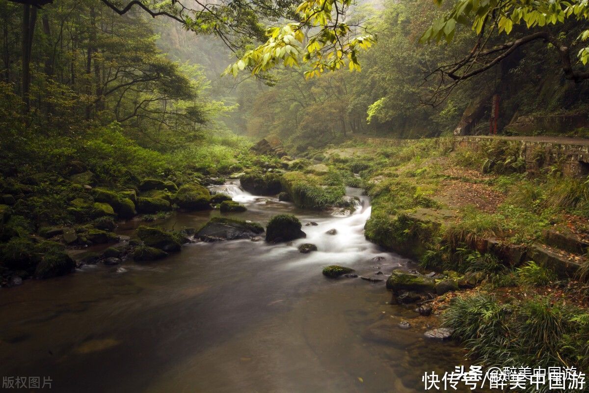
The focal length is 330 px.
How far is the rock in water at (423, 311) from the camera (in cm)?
582.8
